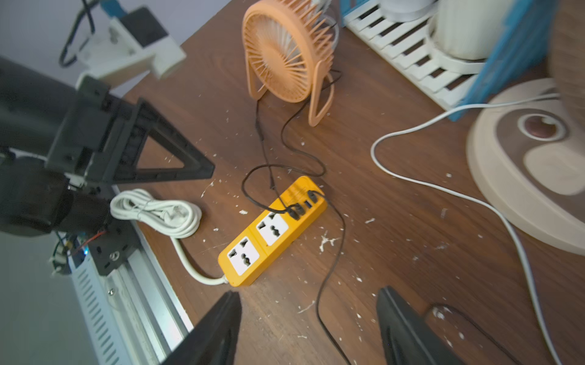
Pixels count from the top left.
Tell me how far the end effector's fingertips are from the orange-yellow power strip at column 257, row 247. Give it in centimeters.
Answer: Approximately 17.7 cm.
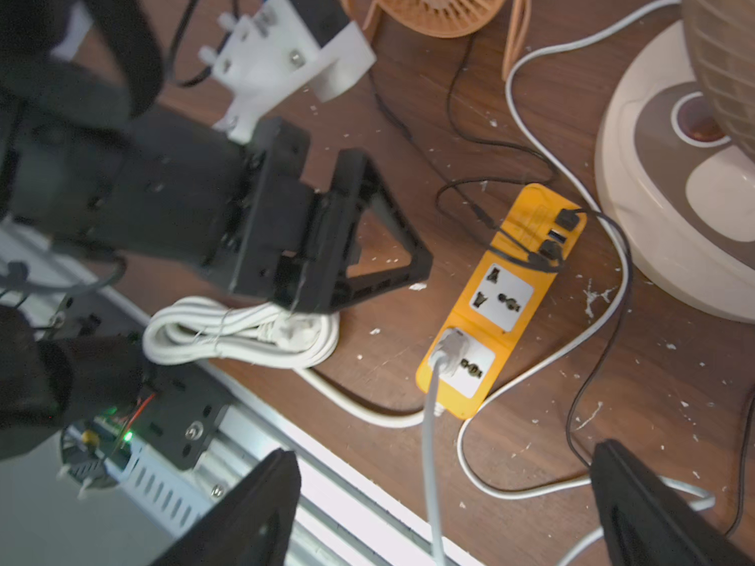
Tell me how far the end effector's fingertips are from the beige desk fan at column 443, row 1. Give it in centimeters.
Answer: Approximately 28.3 cm.
